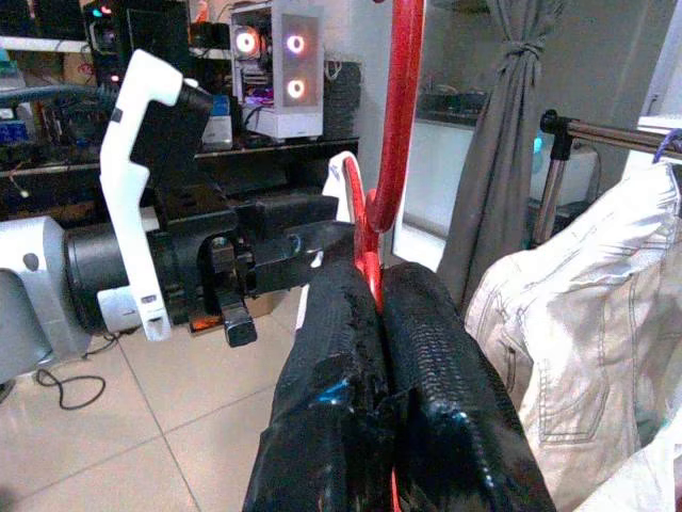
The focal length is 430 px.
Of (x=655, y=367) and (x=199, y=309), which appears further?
(x=655, y=367)

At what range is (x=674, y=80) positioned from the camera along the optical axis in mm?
1073

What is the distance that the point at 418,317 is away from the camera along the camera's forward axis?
0.071m

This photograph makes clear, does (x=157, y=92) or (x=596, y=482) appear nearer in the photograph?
(x=157, y=92)

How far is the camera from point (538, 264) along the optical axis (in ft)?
1.516

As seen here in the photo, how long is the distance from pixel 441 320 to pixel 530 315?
358mm

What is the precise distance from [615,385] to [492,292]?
0.162 m

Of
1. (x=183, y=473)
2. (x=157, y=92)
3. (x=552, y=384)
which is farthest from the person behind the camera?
(x=183, y=473)

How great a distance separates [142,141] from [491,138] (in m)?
1.295

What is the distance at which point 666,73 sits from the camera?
109.5cm

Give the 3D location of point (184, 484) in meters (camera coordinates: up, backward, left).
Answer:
(-0.555, -1.016, 0.362)

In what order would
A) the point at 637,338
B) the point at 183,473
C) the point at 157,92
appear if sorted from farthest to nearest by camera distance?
the point at 183,473, the point at 637,338, the point at 157,92

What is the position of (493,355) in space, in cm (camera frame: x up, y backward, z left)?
(-12.0, -48.7, -17.7)

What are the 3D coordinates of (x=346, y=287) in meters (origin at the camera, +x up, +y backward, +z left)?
(-0.007, -0.077, -0.002)

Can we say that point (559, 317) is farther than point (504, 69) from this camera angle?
No

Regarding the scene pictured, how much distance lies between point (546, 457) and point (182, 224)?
378 mm

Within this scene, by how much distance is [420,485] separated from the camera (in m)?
0.059

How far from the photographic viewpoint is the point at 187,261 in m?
0.173

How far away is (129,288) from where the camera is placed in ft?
0.577

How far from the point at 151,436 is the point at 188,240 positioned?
1.167m

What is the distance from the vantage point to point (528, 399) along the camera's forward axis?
36.9cm

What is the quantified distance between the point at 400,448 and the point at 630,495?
32.6cm

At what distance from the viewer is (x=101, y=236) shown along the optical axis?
0.579ft
